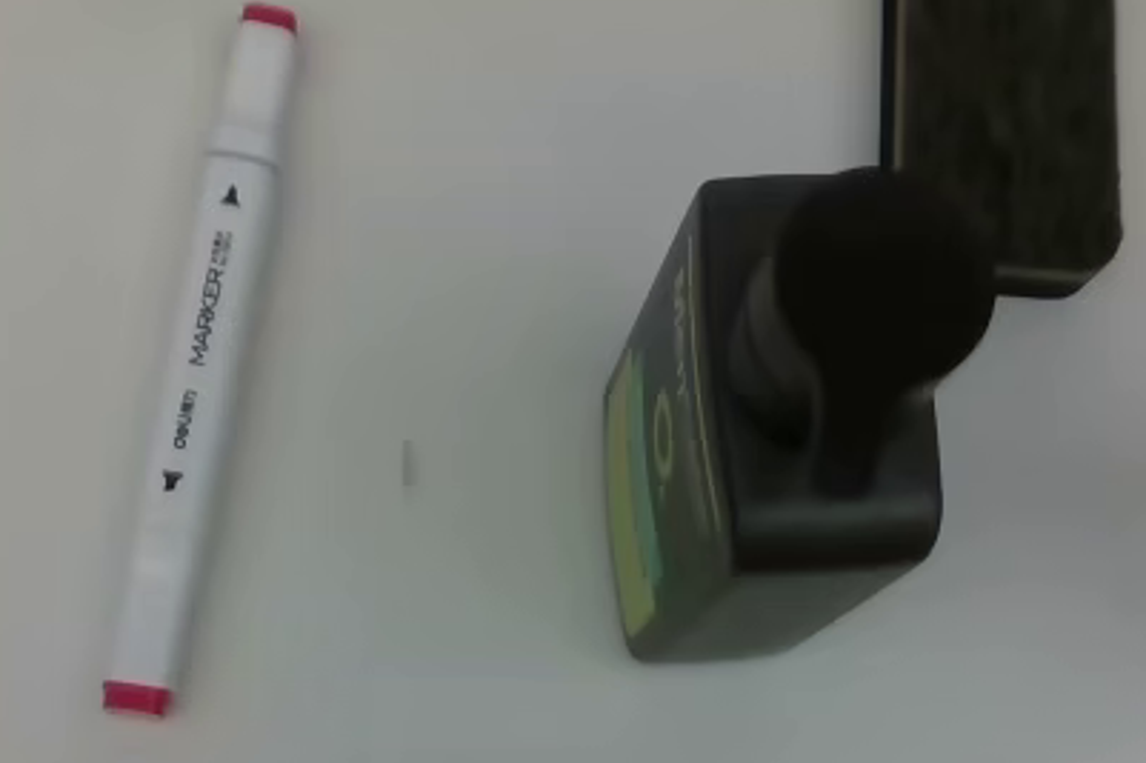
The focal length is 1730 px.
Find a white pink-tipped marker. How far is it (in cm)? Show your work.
Pixel: (198, 361)
Edge pixels: (140, 711), (277, 10)
Span in the image = sqrt((277 - 140)^2 + (711 - 10)^2) = 714 px
Physical span: about 15.0 cm
Depth = focal length * physical span / span in the image = 1730 * 15.0 / 714 = 36.3 cm
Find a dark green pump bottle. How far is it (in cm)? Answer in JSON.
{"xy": [787, 421], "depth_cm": 25.5}
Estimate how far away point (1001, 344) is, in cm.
38.8
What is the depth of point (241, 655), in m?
0.348
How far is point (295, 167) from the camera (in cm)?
37.1
